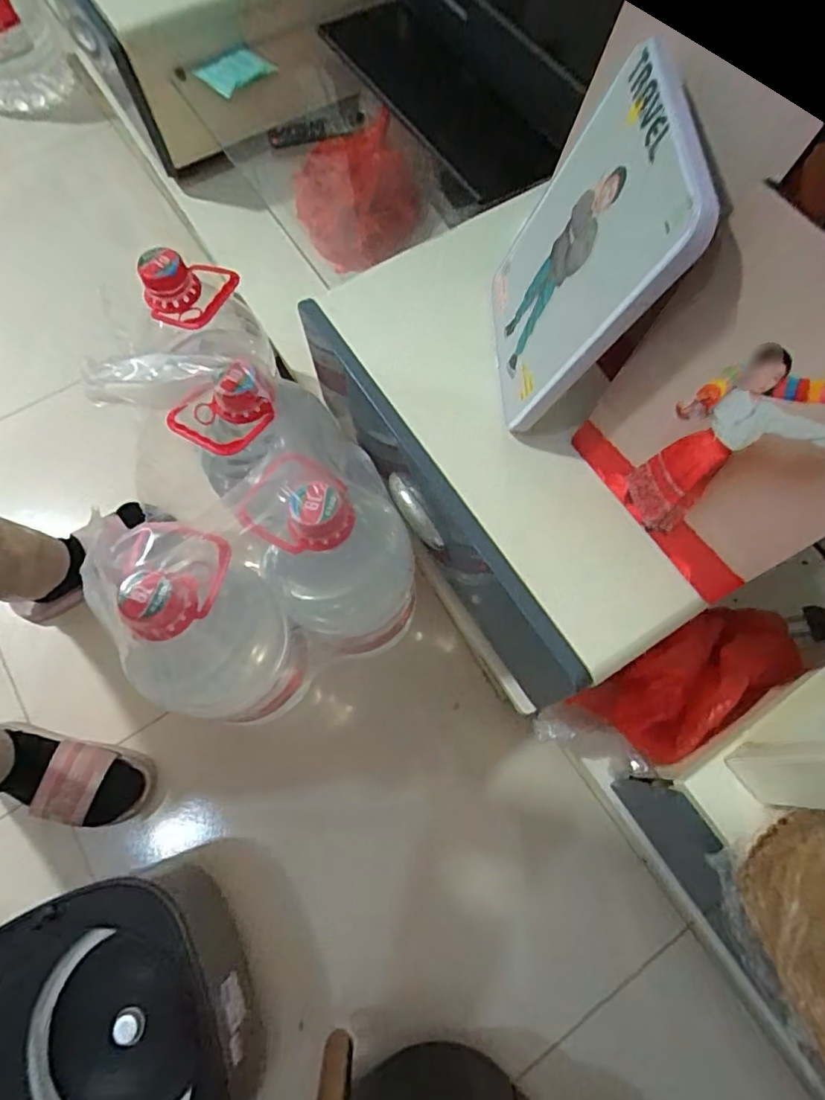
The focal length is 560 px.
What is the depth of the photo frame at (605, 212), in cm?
46.5
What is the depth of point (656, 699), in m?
0.581
